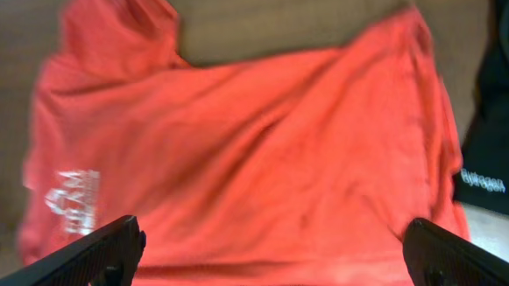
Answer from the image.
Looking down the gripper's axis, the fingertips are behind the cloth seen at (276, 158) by 258 mm.
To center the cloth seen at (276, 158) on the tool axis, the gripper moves 3 mm to the right and 125 mm down.
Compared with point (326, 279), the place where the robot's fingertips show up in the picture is higher.
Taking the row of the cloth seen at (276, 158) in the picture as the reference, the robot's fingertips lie below it.
